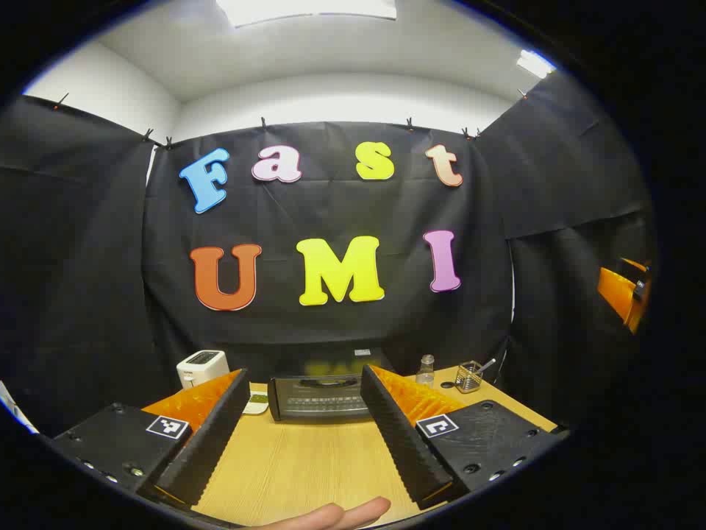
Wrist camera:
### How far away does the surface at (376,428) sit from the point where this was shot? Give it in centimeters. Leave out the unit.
47.0

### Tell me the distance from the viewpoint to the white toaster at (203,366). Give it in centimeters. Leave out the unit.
53.4

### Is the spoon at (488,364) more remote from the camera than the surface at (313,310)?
no

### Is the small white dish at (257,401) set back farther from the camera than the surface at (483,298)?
no

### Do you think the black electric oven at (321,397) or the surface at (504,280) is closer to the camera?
black electric oven at (321,397)

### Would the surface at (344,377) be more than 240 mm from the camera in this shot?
yes

